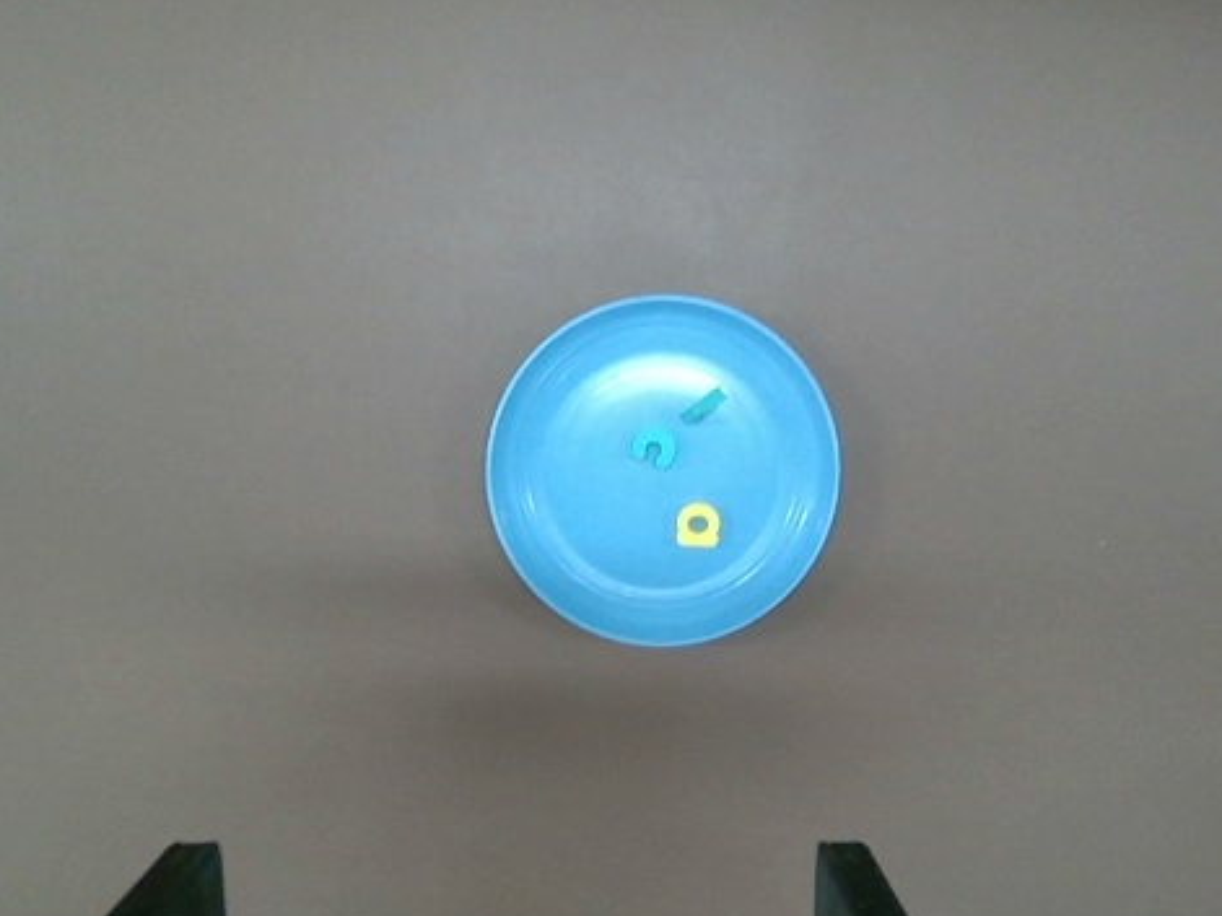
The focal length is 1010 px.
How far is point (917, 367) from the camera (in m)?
0.575
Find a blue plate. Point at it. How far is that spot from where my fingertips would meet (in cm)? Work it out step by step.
Where the fingertips would meet: at (523, 863), depth: about 16.4 cm
Blue plate: at (662, 447), depth: about 57.7 cm
Ahead = object depth - fingertip depth = 57.7 - 16.4 = 41.3 cm
Right of the fingertips: about 5.4 cm
Down from the fingertips: about -8.3 cm
Distance = sqrt(ahead^2 + right^2 + down^2) = sqrt(41.3^2 + 5.4^2 + (-8.3)^2) = 42.5 cm
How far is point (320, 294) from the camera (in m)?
0.583
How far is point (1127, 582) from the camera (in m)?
0.584
